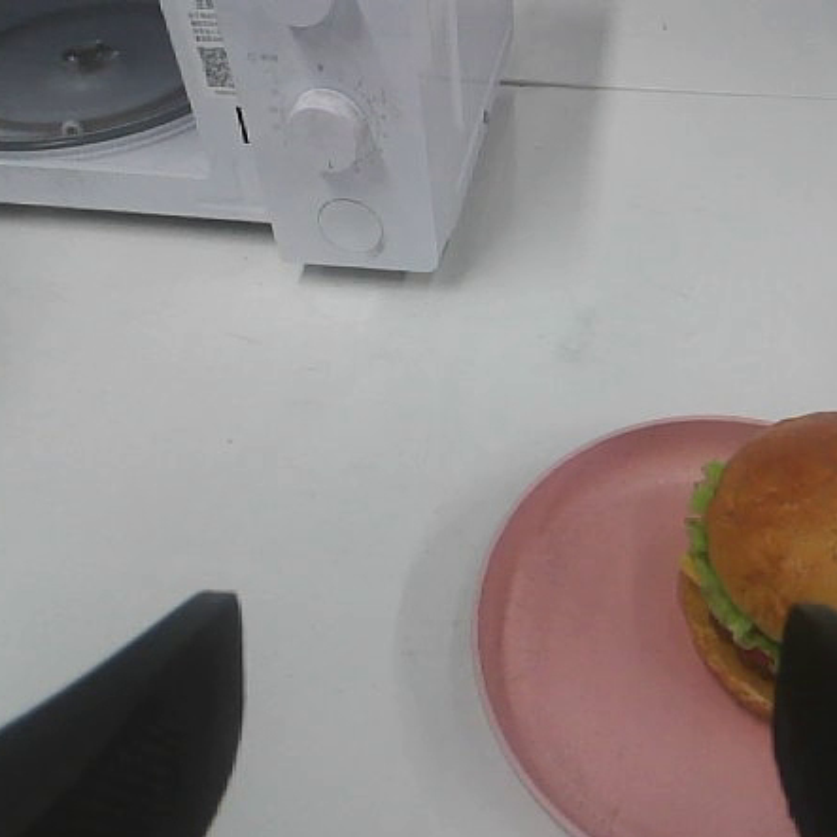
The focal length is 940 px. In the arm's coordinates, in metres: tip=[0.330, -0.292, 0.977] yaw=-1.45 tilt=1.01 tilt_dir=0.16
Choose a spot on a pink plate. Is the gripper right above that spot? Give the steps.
Pink plate: at (575, 645)
Going straight down, the gripper lands: below the picture
Offset right in the picture ≈ 0.015 m
Offset up in the picture ≈ 0.112 m
Picture right, in the arm's axes = (cos(yaw), sin(yaw)) = (cos(-1.45), sin(-1.45)) = (0.121, -0.993)
Picture up, in the arm's axes = (-sin(yaw), cos(yaw)) = (0.993, 0.121)
Move = offset right × picture right + offset up × picture up = 0.015 × (0.121, -0.993) + 0.112 × (0.993, 0.121) = (0.113, -0.001) m
Target = tip + move = (0.330, -0.292) + (0.113, -0.001) = (0.443, -0.293) m
Distance to move = √(0.113² + (-0.001)²) = 0.113 m
Lined up (within 0.02 m)? 0.113 ≥ 0.02, so no
